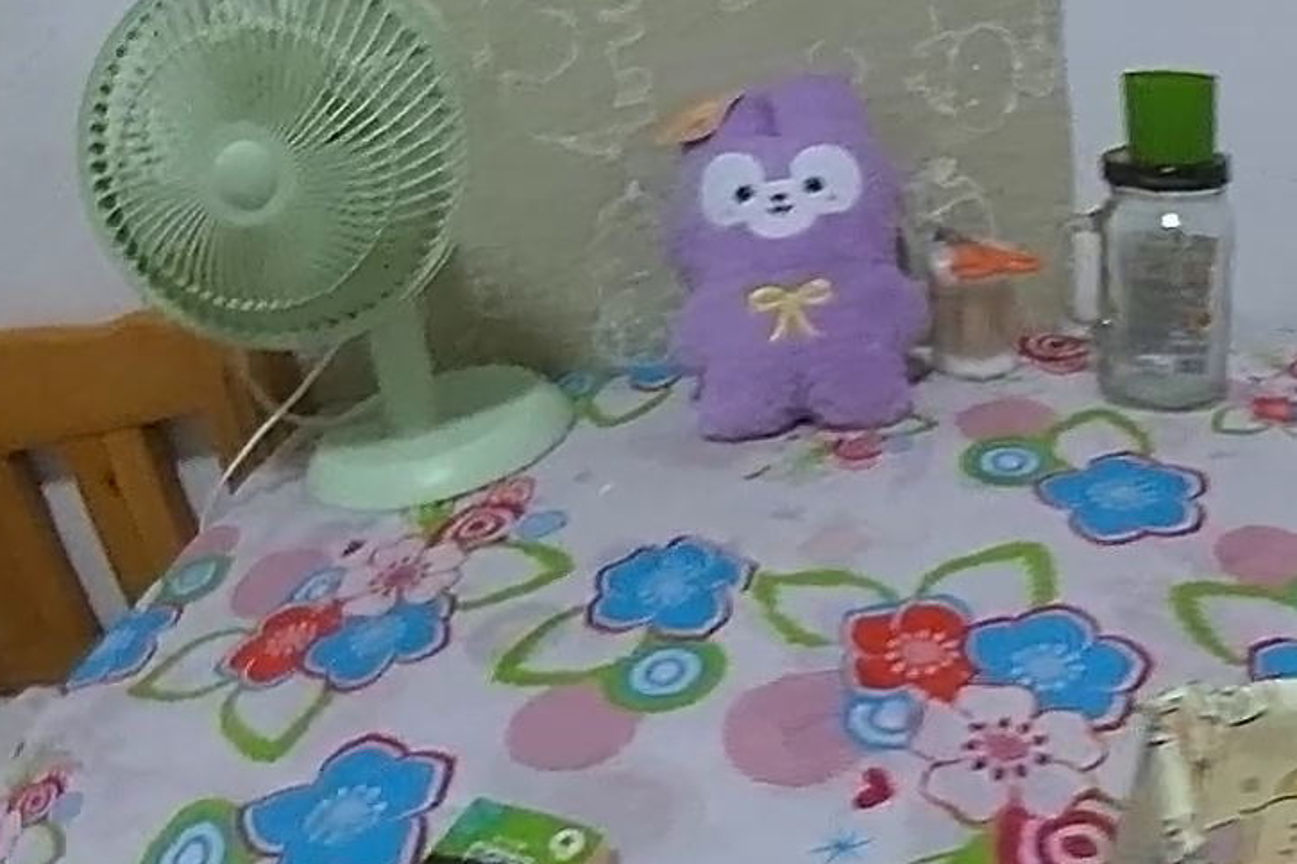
1. In the real world, how wide is the purple plush? No need to be exact.
Approximately 0.13 m
2. How far does the camera sit from the purple plush? No need to be exact.
Approximately 0.59 m
